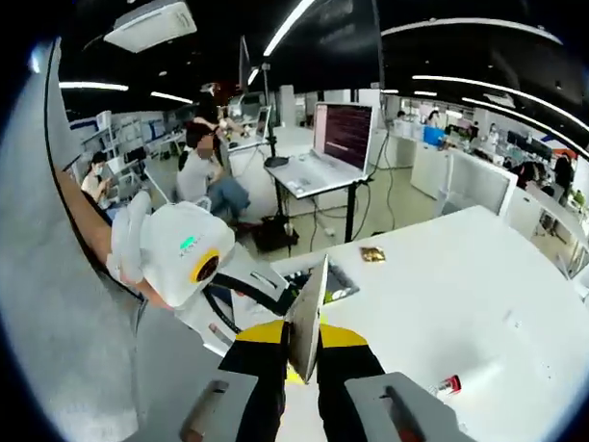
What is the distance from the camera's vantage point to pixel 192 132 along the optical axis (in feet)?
4.095

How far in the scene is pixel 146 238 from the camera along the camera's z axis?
3.93 inches

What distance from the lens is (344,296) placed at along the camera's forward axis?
400mm

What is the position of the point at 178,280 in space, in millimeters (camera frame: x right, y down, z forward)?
(-70, 35, 105)

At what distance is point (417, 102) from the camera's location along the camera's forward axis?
408.7 centimetres

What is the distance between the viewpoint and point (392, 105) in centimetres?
438.9

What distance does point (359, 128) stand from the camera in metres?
0.577

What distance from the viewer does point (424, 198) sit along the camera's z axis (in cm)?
241.0

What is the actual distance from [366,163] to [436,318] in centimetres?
47.8

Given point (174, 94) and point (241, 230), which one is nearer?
point (241, 230)

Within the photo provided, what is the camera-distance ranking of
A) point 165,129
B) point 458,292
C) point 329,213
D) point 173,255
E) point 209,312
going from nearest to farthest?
point 173,255
point 209,312
point 458,292
point 329,213
point 165,129

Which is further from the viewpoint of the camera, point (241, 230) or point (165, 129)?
point (165, 129)

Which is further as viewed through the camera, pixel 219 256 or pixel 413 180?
pixel 413 180

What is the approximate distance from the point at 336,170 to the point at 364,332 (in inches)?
20.72

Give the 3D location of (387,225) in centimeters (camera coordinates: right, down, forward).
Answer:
(94.6, 4.3, 193.0)

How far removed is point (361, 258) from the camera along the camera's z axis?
19.59 inches

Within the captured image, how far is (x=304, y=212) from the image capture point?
7.120 feet

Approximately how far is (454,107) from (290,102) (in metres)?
4.267

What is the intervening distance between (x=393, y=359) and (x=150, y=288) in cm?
37.1

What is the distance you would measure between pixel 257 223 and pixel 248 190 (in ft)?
1.017

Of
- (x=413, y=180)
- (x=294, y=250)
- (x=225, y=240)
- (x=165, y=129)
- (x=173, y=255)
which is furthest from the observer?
(x=165, y=129)

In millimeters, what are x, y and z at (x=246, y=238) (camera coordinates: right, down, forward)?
(-439, 158, 1843)

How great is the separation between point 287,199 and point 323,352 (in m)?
2.117
